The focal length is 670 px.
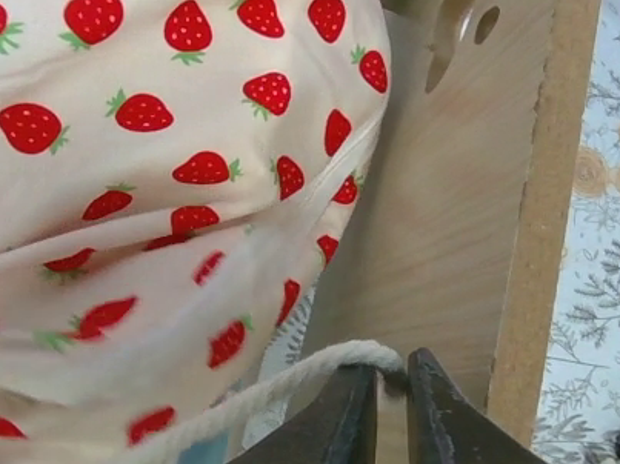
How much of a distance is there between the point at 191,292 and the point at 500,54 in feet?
0.380

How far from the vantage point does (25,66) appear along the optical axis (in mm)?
206

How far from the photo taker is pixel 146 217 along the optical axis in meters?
0.214

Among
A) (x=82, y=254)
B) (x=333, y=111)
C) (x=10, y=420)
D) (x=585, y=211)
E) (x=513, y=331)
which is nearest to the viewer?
(x=513, y=331)

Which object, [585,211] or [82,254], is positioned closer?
[82,254]

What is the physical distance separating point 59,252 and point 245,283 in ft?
0.183

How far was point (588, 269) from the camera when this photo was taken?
44.6 centimetres

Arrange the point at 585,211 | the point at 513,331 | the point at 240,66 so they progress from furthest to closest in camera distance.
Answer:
the point at 585,211
the point at 240,66
the point at 513,331

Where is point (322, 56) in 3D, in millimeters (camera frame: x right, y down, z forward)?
(5, -64, 249)

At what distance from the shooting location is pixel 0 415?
17.1cm

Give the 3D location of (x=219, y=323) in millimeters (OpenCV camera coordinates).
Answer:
(-28, 29, 215)

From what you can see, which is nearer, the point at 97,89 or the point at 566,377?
the point at 97,89

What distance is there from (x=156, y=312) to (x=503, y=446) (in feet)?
0.463

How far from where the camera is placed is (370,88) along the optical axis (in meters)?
0.264

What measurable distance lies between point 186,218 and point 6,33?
7.1 cm

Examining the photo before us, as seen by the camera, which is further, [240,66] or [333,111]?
[333,111]

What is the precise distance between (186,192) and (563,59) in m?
0.123

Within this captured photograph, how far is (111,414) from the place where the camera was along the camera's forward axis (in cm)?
19.0

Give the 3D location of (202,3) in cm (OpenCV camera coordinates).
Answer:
(-3.4, -7.4, 22.9)

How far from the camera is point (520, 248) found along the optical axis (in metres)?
0.144

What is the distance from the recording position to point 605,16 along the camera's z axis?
500 mm

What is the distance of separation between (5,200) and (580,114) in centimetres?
16.2

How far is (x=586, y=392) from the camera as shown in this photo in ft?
1.392
